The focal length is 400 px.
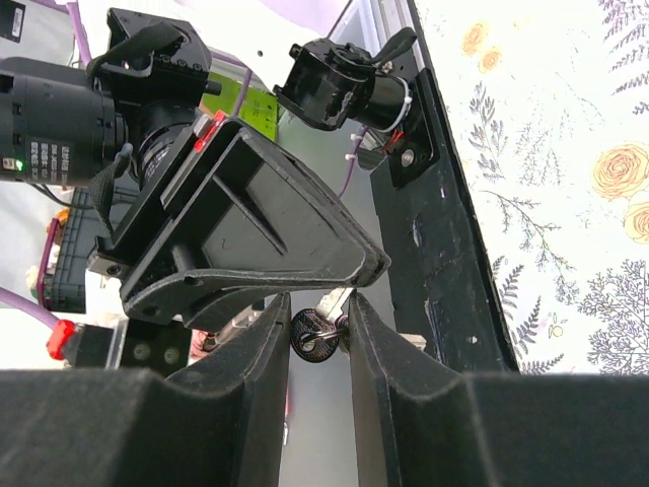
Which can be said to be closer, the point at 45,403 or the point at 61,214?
the point at 45,403

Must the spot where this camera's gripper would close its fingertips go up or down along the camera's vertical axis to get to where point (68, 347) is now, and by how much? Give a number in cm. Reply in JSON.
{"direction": "down", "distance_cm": 3.4}

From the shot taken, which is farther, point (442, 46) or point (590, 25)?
point (442, 46)

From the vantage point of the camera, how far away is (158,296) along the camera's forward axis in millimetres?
175

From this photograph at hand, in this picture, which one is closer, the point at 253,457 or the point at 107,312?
the point at 253,457

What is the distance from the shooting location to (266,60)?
40.4cm

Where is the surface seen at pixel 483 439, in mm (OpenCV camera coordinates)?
(13, 15, 31)

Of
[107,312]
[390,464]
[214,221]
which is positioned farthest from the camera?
[107,312]

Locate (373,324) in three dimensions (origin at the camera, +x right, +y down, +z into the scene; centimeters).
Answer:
(1.3, 2.1, 10.8)

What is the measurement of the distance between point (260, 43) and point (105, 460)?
17.10 inches

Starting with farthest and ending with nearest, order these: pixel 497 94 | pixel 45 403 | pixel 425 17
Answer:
pixel 425 17 → pixel 497 94 → pixel 45 403

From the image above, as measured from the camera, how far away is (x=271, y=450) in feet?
0.28

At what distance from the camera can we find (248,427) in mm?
61

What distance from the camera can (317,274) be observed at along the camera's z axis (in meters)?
0.14

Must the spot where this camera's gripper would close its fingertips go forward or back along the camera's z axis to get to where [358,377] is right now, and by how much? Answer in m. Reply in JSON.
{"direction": "back", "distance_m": 0.049}

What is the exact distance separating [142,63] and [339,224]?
0.19m

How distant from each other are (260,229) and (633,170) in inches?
9.75

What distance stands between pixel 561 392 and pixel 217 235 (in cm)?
16.0

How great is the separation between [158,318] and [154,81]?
0.15 meters

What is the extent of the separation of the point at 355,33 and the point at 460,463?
70.5cm

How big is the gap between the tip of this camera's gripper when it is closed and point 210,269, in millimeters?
48

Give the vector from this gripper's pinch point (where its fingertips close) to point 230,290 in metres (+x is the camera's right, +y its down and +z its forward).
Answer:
(-0.041, 0.000, 0.032)

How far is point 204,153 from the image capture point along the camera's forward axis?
16.4 centimetres

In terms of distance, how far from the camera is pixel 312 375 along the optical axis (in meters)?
0.58

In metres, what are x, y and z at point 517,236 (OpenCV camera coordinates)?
(0.155, -0.009, 0.319)

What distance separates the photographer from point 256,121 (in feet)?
2.83

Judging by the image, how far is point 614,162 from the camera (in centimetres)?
26.5
